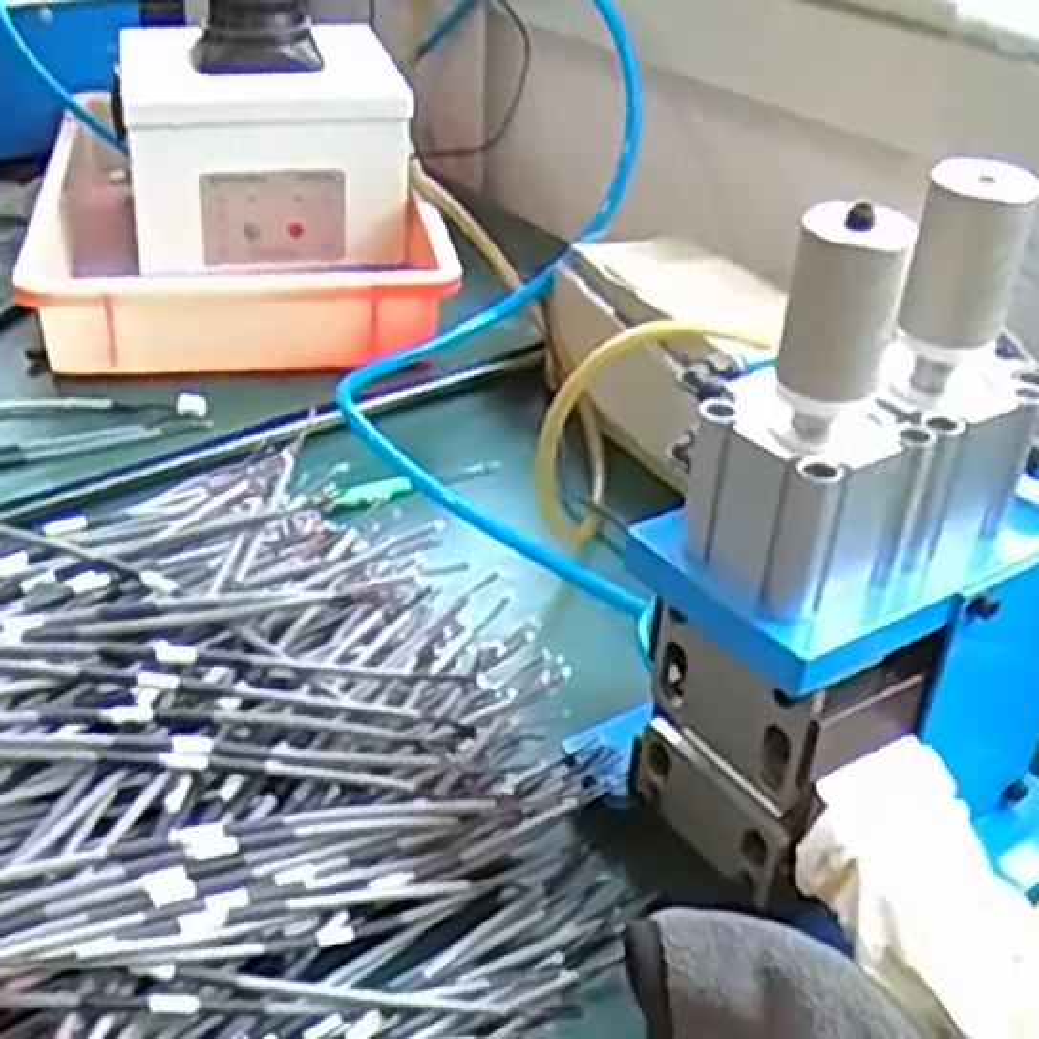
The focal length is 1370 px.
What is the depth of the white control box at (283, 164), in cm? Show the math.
Opposite edges: (126, 148), (413, 148)
Actual size ≈ 19.4 cm
Apparent size = 413 - 126 = 287 px
Depth = focal length · actual size / apparent size = 1370 · 19.4 / 287 = 92.6 cm
